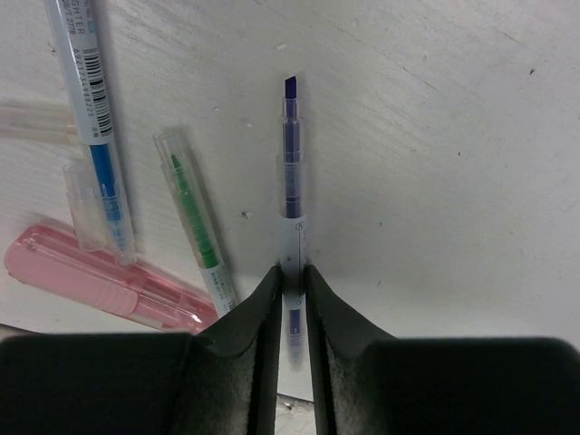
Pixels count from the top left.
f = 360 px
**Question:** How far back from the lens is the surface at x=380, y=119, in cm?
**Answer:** 11.1 cm

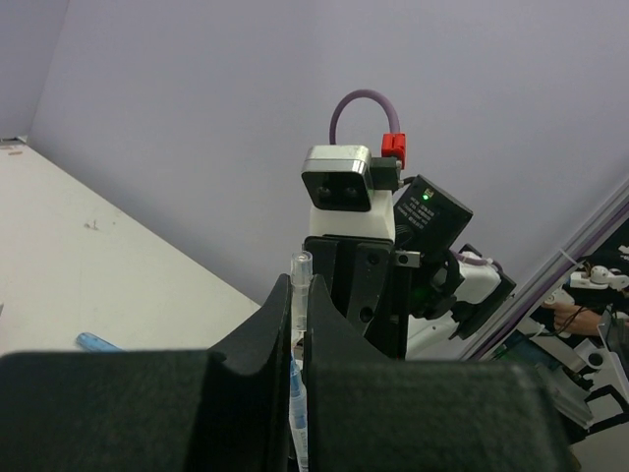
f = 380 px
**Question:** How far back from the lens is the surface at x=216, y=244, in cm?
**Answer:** 81.8 cm

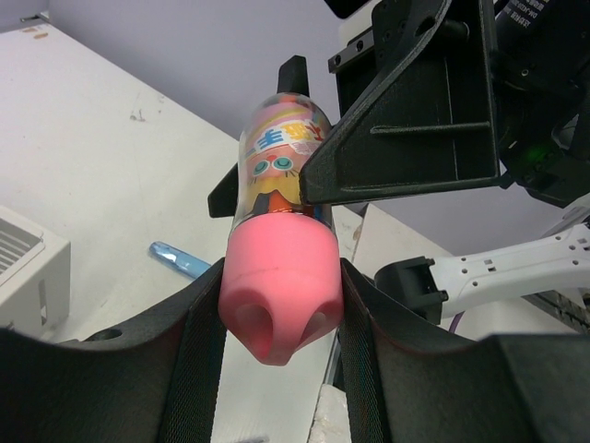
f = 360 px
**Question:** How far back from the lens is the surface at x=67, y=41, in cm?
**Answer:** 64.7 cm

